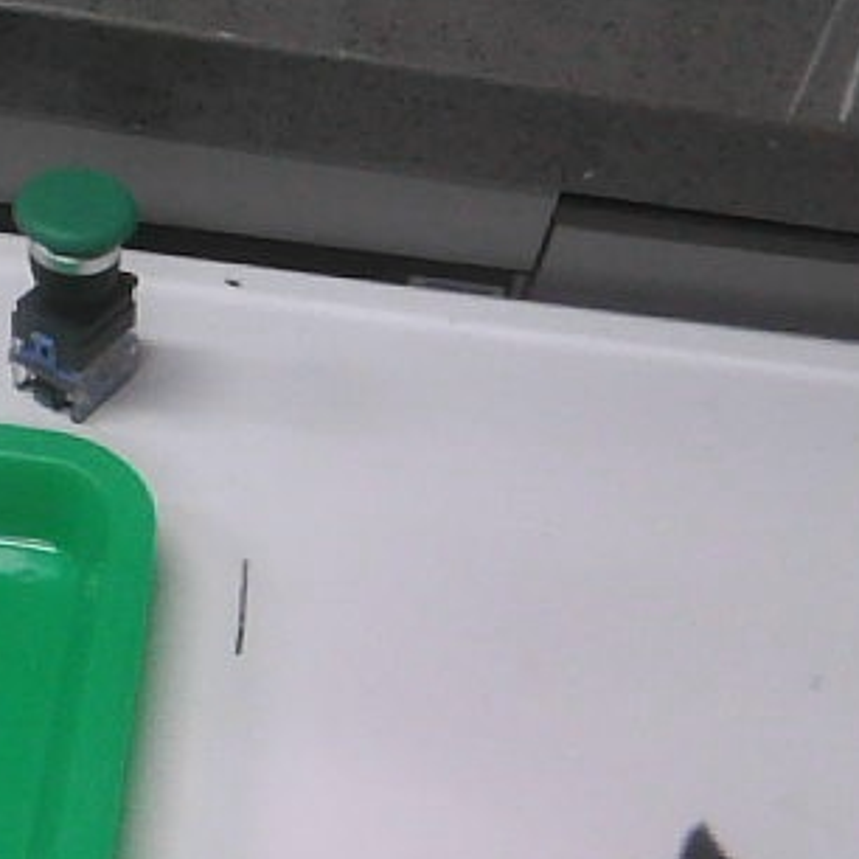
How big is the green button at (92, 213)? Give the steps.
Physical span ≈ 3.7 cm
Edge pixels: (15, 213), (136, 213)
Span in pixels = 136 - 15 = 121 px
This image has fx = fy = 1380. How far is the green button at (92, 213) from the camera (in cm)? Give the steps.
Depth = focal length × physical span / span in pixels = 1380 × 3.7 / 121 = 42.2 cm
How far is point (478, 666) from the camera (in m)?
0.44
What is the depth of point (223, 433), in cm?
48.3
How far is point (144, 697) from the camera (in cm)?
41.2
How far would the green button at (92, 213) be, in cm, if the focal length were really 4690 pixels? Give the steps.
Depth = focal length × physical span / span in pixels = 4690 × 3.7 / 121 = 143.4 cm
